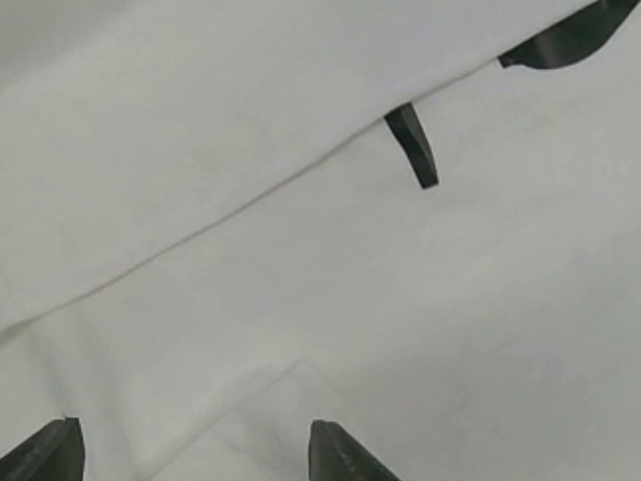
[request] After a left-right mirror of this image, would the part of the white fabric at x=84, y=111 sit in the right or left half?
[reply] right
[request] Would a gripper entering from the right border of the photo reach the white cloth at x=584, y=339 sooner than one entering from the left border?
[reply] yes
